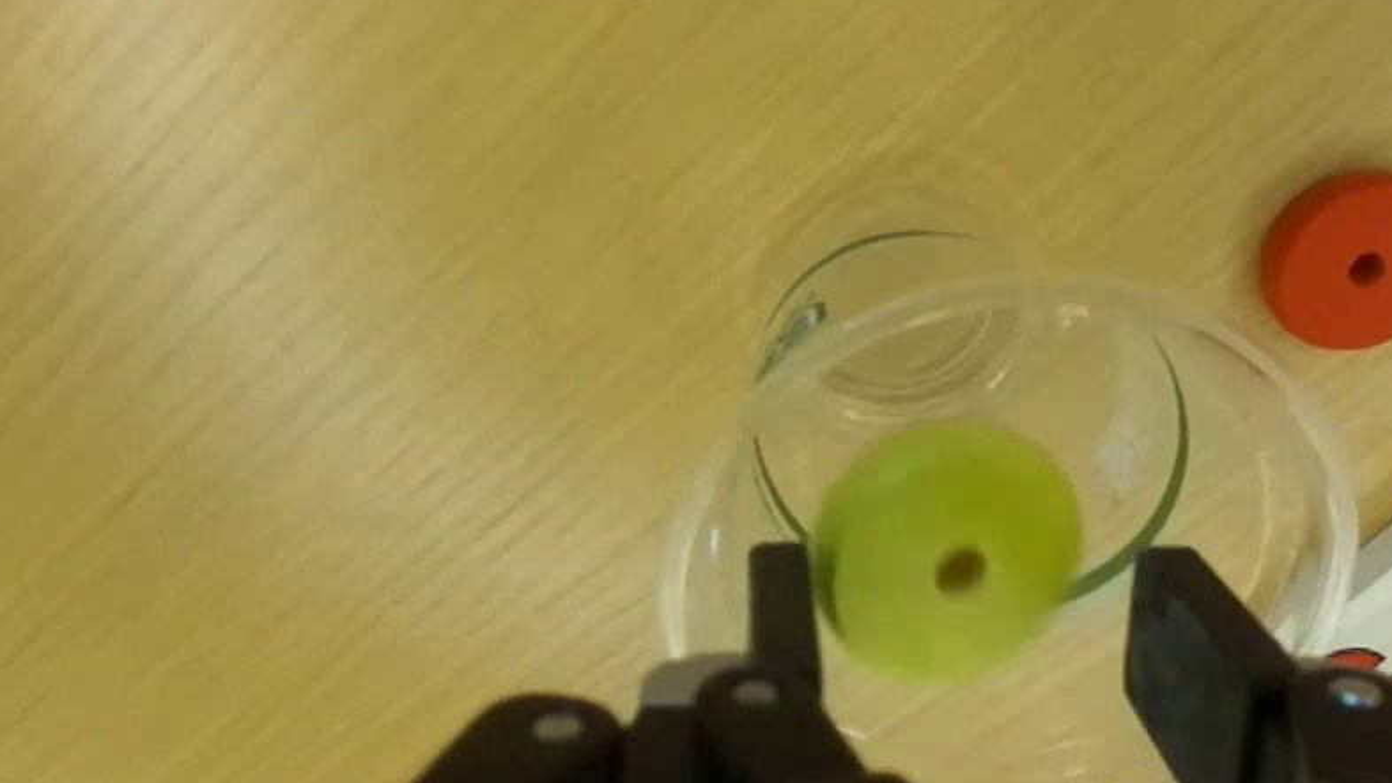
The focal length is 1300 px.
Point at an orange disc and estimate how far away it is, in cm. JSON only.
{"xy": [1362, 247], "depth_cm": 25.9}
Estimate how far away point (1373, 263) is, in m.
0.264
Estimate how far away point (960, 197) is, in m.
0.262
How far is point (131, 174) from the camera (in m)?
0.256
